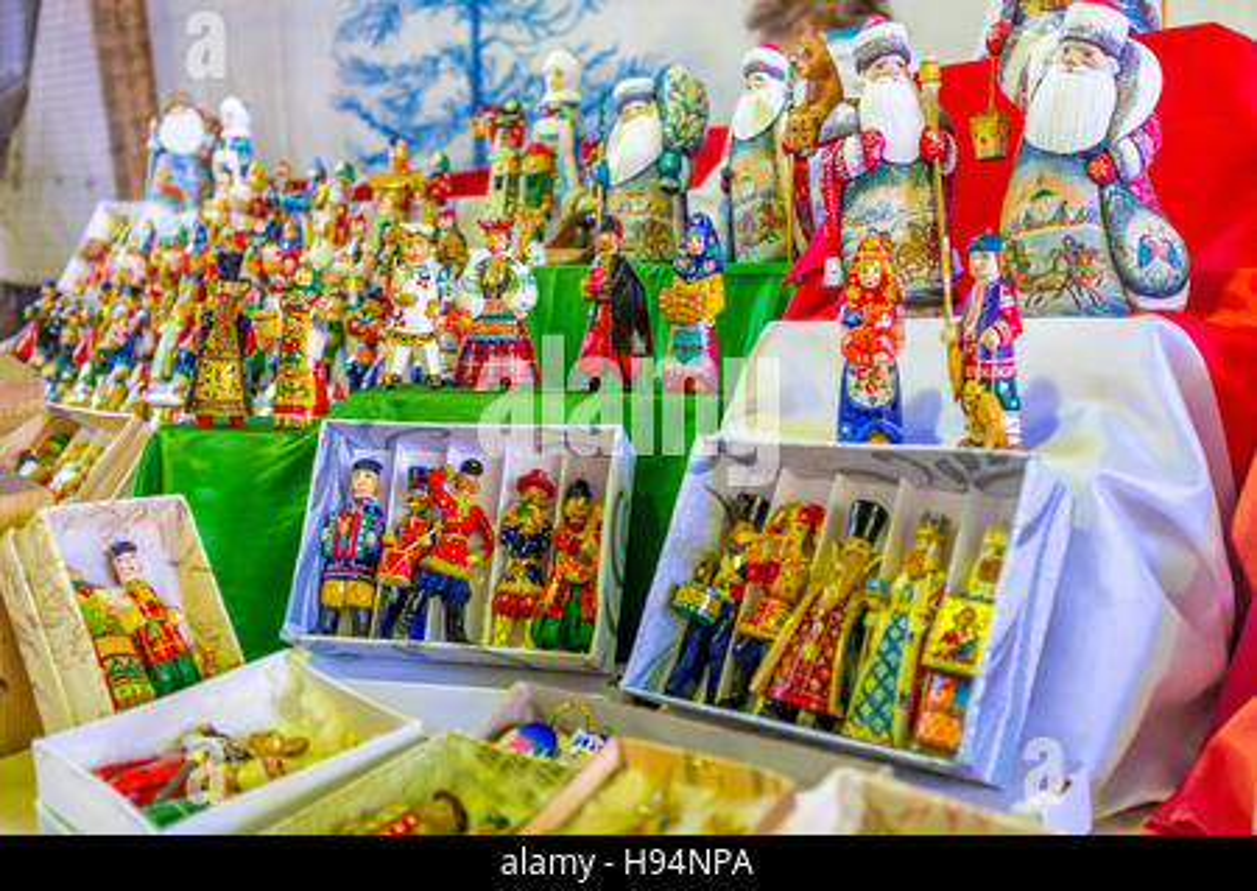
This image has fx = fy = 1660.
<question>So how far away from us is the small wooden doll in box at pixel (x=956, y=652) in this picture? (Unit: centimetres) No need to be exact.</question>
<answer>About 77 cm.</answer>
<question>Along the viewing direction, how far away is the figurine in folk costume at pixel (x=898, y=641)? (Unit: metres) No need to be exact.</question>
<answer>About 0.79 m from the camera.</answer>
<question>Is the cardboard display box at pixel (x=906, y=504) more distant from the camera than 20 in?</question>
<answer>yep</answer>
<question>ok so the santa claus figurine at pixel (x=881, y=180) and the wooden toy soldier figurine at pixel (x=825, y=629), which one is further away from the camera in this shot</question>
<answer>The santa claus figurine is the more distant one.</answer>
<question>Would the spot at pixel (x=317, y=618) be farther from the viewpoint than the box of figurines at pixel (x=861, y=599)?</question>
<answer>yep</answer>
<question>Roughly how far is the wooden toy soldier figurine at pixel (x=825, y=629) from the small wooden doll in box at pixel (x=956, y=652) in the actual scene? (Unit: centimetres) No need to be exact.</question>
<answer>roughly 8 cm</answer>
